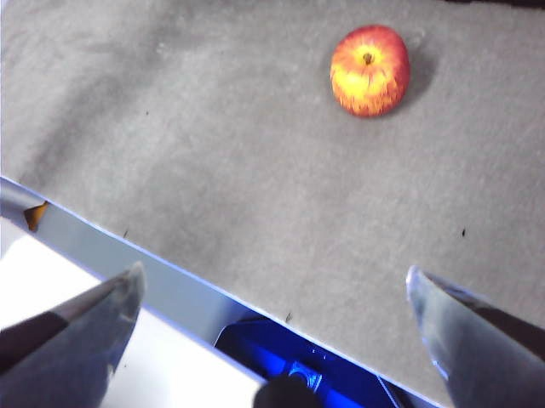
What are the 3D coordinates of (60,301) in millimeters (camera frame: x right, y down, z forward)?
(-249, 112, 438)

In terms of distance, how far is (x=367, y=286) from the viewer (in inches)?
12.75

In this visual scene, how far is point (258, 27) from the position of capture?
1.537 feet

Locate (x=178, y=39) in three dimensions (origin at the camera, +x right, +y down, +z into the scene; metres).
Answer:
(-0.135, -0.219, 0.516)

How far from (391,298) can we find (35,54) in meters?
0.674

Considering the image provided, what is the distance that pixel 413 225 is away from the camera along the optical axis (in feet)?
1.069

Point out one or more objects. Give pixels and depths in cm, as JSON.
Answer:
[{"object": "streaked apple", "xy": [370, 70], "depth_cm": 31.9}, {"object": "rough table", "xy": [214, 153], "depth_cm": 42.9}]

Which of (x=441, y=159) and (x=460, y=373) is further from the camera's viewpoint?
(x=441, y=159)

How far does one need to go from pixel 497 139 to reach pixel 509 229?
7.8cm

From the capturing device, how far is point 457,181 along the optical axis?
0.324 m

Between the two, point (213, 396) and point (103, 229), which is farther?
point (103, 229)

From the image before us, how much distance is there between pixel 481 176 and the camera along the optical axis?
0.319 metres

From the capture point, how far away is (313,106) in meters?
0.402

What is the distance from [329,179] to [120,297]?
10.98 inches

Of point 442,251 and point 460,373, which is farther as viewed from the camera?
point 442,251

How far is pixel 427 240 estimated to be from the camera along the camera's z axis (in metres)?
0.318

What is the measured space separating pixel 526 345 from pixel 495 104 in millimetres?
306

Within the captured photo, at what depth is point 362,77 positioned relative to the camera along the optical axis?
320 mm
